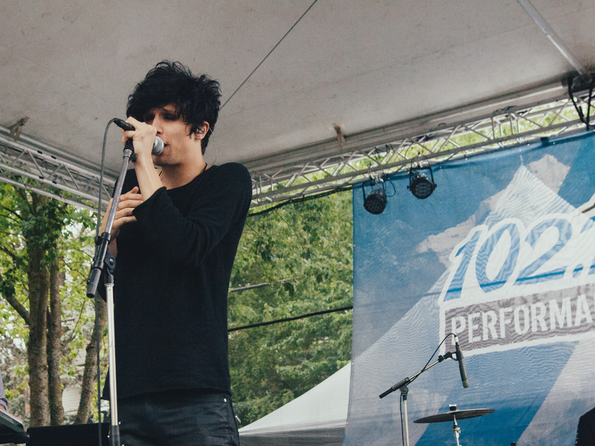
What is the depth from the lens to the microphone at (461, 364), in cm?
435.5
